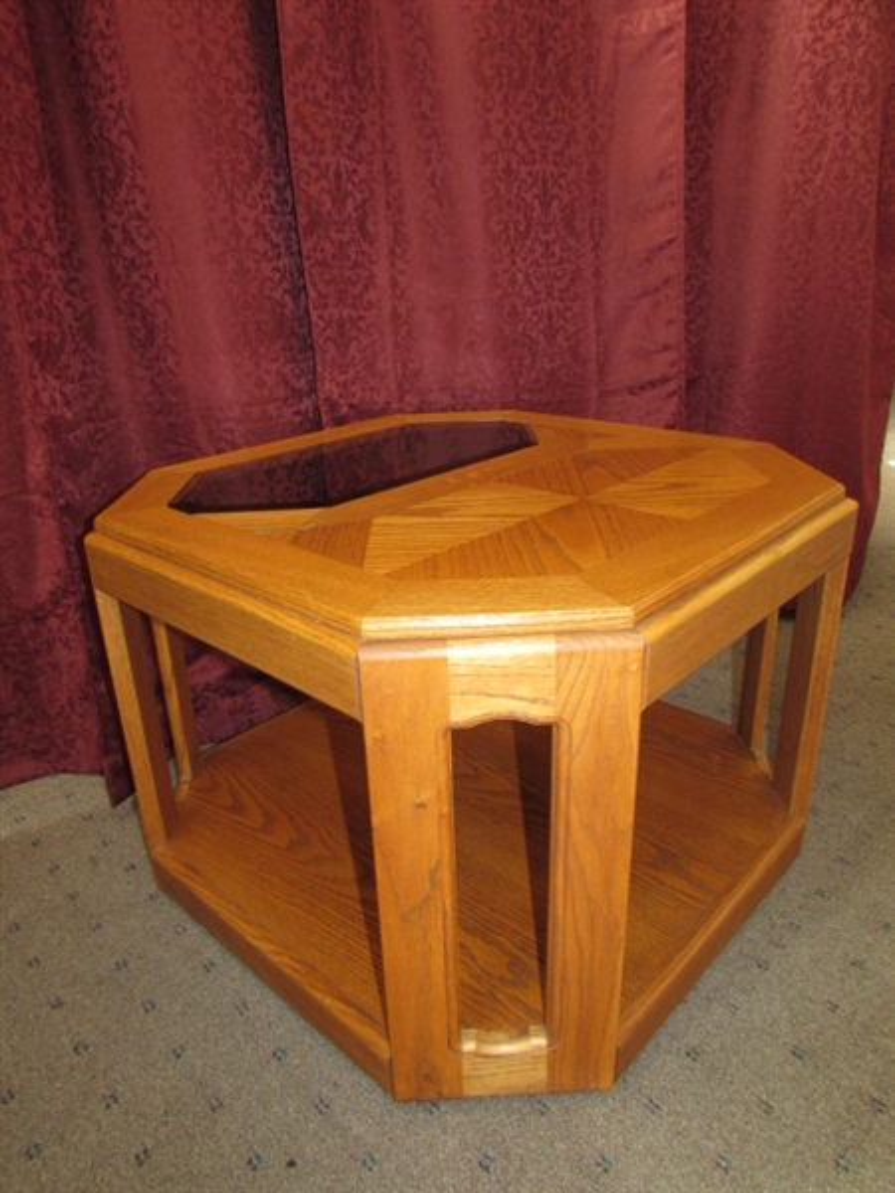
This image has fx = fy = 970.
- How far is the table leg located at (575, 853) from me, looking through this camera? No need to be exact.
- 89 cm
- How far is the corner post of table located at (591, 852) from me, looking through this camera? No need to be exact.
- 89 cm
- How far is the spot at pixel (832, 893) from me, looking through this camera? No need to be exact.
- 130 cm
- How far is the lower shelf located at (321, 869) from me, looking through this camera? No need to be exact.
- 127 cm
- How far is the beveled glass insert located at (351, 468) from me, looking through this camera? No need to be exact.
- 133 cm
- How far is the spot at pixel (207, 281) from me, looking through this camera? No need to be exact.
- 148 cm
